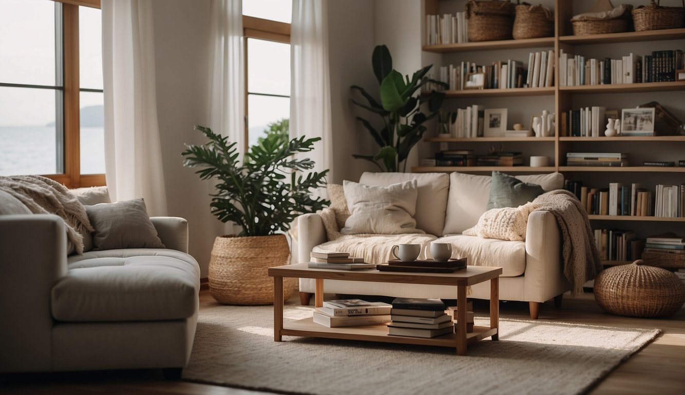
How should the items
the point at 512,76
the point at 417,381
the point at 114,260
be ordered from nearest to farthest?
the point at 417,381 → the point at 114,260 → the point at 512,76

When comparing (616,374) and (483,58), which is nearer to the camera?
(616,374)

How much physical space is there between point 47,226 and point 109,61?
199cm

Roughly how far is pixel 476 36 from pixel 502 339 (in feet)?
10.7

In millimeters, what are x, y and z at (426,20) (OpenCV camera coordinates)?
(705, -1481, 6773)

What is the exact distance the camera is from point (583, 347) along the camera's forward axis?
3.75 meters

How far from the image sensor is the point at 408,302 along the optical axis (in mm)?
3715

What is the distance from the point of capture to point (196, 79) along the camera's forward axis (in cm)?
555

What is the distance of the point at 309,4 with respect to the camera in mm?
6176

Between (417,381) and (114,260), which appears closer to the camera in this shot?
(417,381)

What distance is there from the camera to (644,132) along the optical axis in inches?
233

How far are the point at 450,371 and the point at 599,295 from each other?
1.83 metres

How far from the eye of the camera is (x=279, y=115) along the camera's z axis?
636 centimetres

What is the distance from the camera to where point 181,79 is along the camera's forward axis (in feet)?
17.8

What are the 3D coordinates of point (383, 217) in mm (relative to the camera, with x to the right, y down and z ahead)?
(265, 127, 5168)

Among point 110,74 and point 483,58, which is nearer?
point 110,74

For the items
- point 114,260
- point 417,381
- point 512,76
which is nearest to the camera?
point 417,381

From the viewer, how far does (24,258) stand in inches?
121

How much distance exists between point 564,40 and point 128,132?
336 centimetres

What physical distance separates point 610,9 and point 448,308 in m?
3.14

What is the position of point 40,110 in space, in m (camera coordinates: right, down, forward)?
(-1.78, -0.51, 4.77)

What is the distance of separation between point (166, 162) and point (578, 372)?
10.2 ft

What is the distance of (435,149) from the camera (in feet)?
23.1
